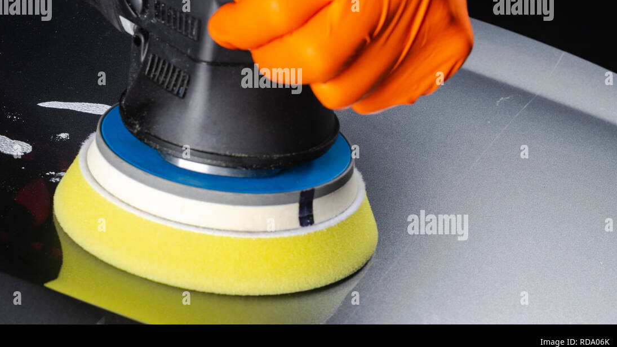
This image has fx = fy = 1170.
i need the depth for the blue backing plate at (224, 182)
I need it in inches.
Somewhere near 22.9 inches.
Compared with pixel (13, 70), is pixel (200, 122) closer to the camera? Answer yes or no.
Yes.
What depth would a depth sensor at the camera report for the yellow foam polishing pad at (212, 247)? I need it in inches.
Maybe 22.7 inches.
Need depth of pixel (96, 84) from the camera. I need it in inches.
Somewhere near 29.9 inches.
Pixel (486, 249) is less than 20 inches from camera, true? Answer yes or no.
No.
